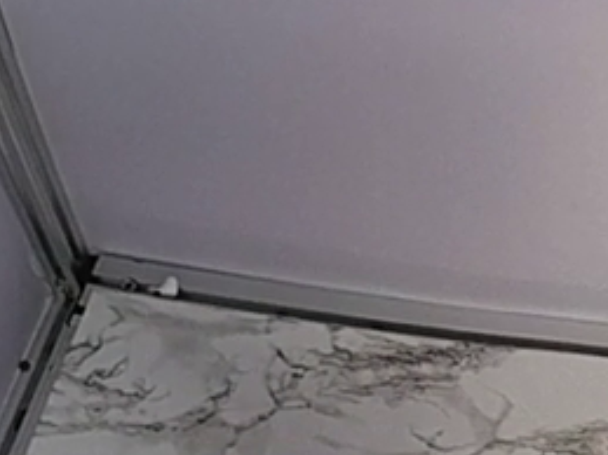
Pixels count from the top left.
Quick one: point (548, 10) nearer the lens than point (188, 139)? Yes
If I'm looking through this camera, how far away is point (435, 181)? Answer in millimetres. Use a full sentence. Point (435, 181) has a depth from the camera of 491 mm.
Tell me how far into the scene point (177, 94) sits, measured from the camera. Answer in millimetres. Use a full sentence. In camera coordinates, point (177, 94) has a depth of 482 mm.
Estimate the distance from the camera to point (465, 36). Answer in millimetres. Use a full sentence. Point (465, 36) has a depth from the camera of 404 mm.
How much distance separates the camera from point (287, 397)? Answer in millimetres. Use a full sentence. As far as I can tell, point (287, 397) is 529 mm from the camera.
